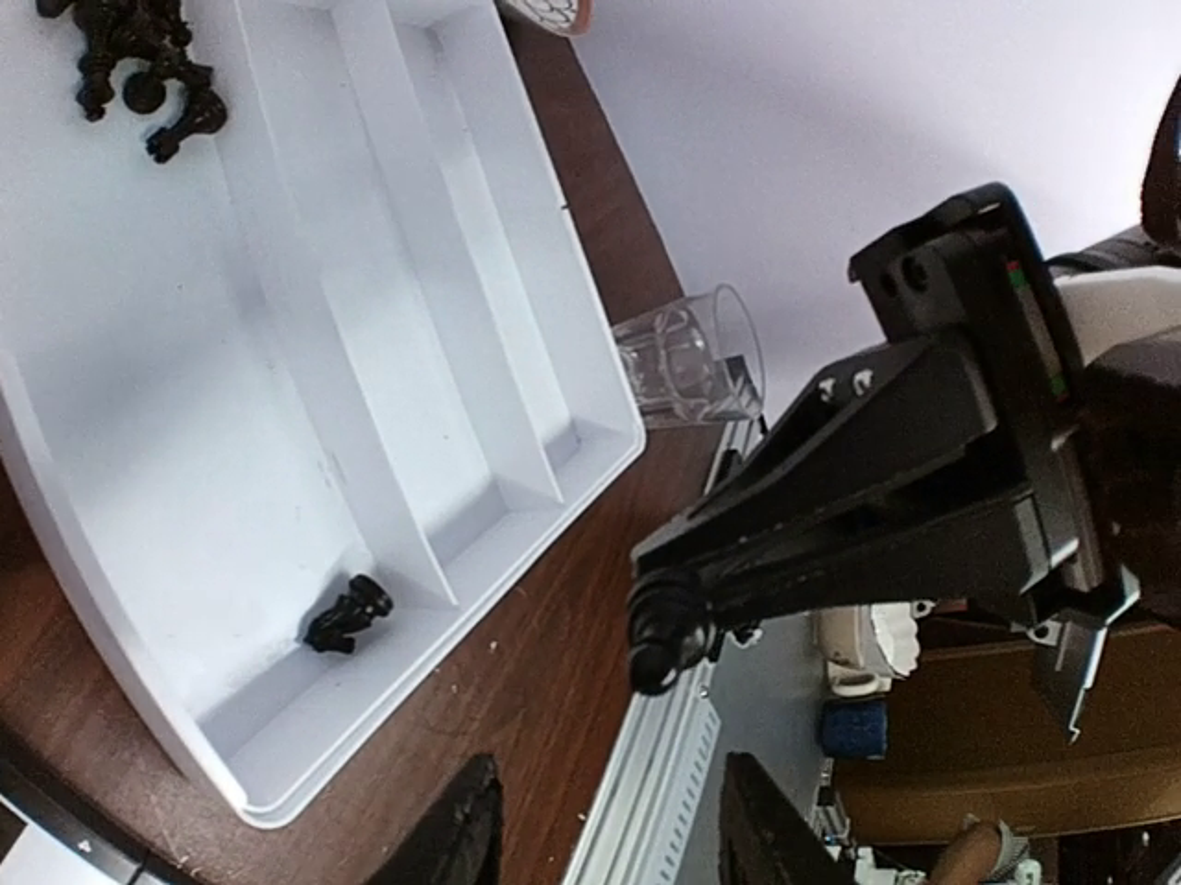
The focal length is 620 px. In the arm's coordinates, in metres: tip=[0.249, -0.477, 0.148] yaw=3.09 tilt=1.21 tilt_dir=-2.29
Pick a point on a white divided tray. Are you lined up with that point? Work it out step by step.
White divided tray: at (309, 351)
Going straight down, the gripper lands at: (244, 717)
Gap right in the image ≈ -0.008 m, ignoring height (the point only appears right of the landing spot because of the viewpoint)
Gap up in the image ≈ 0.118 m
Image right, in the arm's axes = (cos(yaw), sin(yaw)) = (cos(3.09), sin(3.09)) = (-0.999, 0.052)
Image up, in the arm's axes = (-sin(yaw), cos(yaw)) = (-0.052, -0.999)
Move = gap right × image right + gap up × image up = -0.008 × (-0.999, 0.052) + 0.118 × (-0.052, -0.999) = (0.002, -0.118) m
New position = tip + move = (0.249, -0.477) + (0.002, -0.118) = (0.251, -0.595) m
Distance to move = √(0.002² + (-0.118)²) = 0.118 m
Lined up (within 0.02 m)? 0.118 ≥ 0.02, so no
